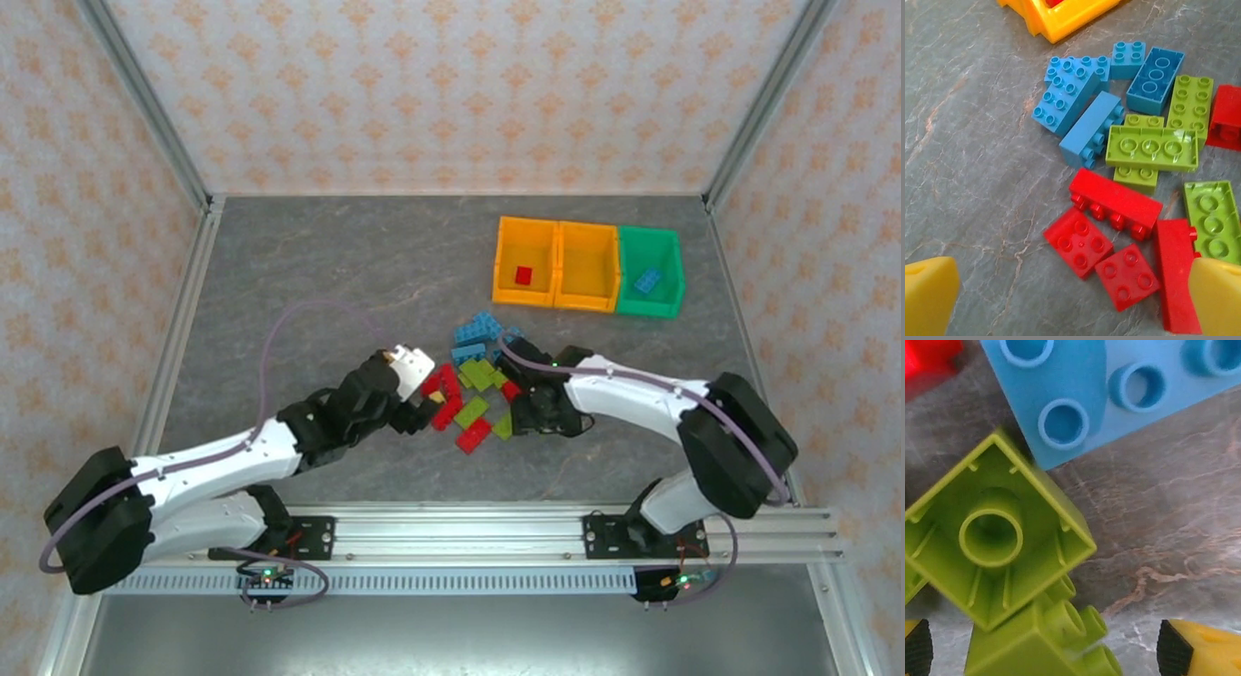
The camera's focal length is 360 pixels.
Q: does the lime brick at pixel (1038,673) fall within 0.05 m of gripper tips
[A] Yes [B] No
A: A
